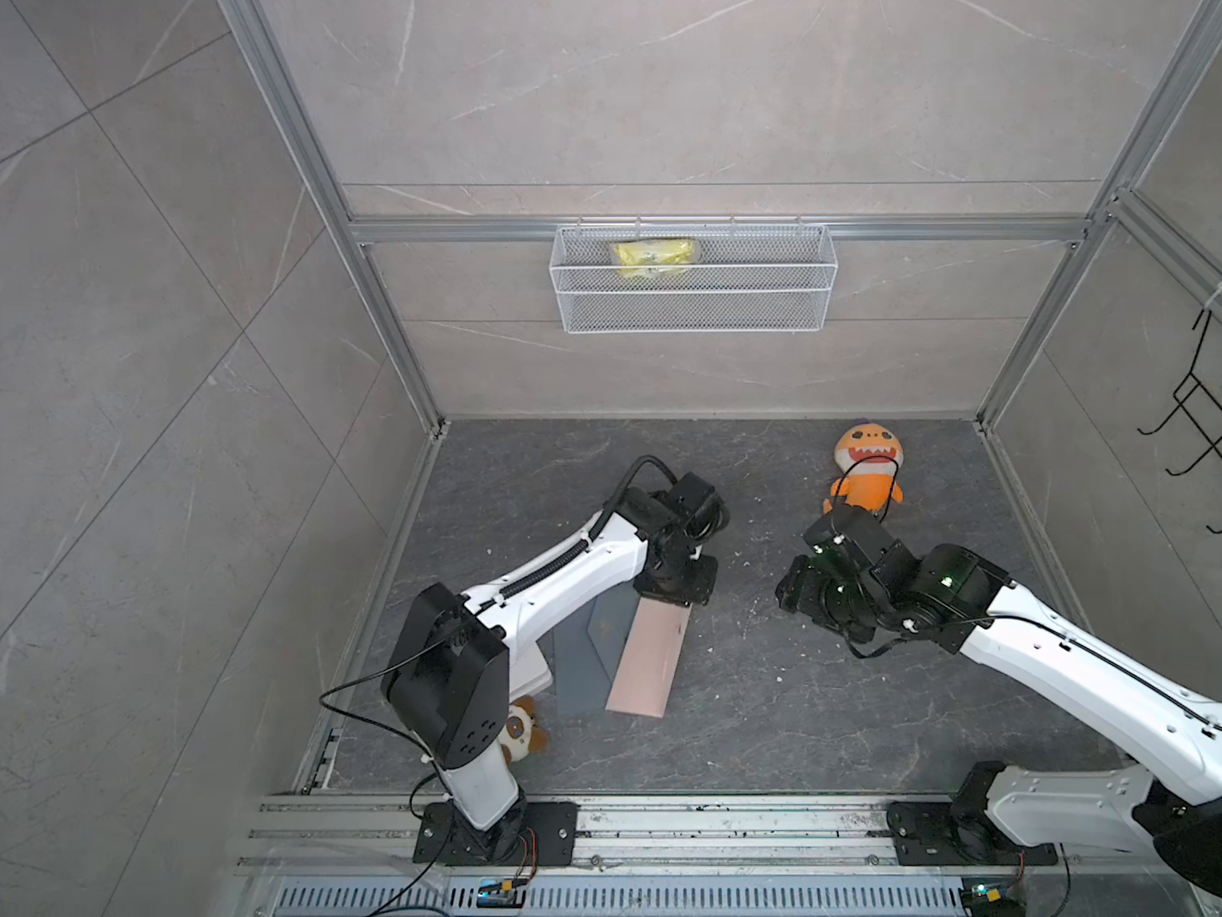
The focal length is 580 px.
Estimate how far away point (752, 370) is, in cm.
118.7
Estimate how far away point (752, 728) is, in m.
0.84
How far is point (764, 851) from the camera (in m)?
0.74
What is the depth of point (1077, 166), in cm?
87.8
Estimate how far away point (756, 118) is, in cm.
82.4
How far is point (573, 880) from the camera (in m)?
0.72
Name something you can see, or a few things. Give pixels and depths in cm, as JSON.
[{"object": "yellow packet in basket", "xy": [656, 260], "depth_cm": 85.3}, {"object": "aluminium rail base", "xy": [302, 856], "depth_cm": 74.7}]
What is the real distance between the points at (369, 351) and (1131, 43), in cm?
123.0
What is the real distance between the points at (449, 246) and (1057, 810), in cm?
109.9
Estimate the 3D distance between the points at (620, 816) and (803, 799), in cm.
24.6
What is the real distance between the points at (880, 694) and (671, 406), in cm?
68.9
